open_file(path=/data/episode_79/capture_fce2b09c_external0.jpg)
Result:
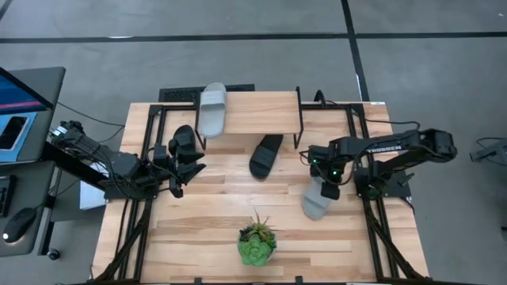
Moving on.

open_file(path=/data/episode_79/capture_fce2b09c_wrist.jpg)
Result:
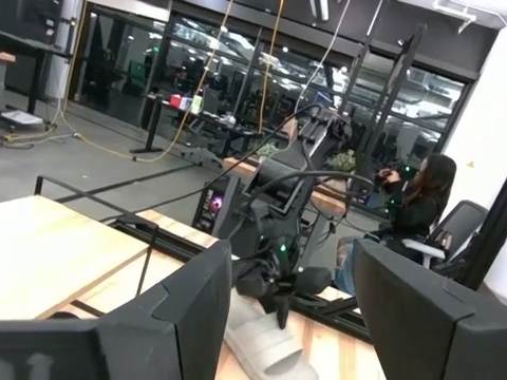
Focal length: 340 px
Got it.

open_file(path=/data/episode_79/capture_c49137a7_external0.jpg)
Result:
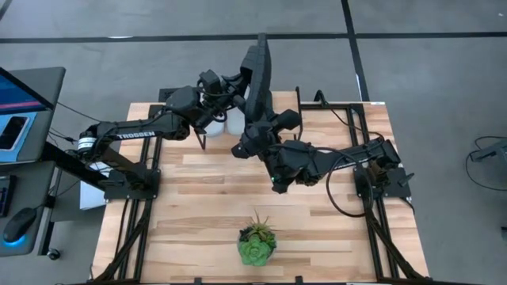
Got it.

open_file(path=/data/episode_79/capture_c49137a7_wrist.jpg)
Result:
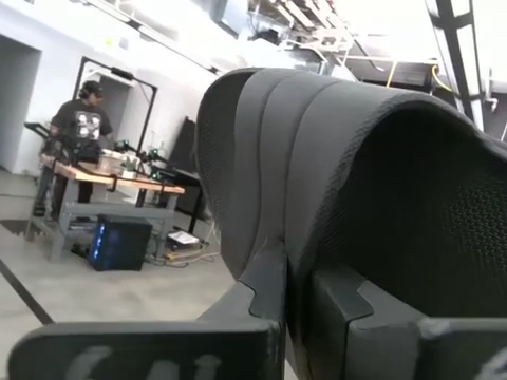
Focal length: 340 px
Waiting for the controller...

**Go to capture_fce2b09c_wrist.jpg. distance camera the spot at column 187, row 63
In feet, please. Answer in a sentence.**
From the look of it, the spot at column 187, row 63 is 16.0 feet from the camera.

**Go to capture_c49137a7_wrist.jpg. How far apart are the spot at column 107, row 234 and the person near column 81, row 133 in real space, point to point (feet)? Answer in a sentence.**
A string stretched from the spot at column 107, row 234 to the person near column 81, row 133 would measure 3.2 feet.

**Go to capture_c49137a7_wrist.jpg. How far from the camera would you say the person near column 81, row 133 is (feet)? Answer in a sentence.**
The estimated depth of the person near column 81, row 133 from the camera is 10.7 feet.

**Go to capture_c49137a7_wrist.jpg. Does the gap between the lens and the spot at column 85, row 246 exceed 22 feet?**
no

